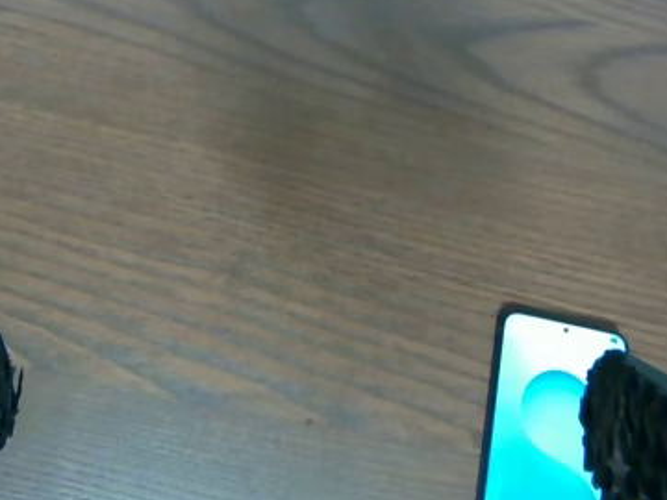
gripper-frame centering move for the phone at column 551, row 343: Right 14cm, down 16cm.
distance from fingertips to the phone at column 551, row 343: 29cm.
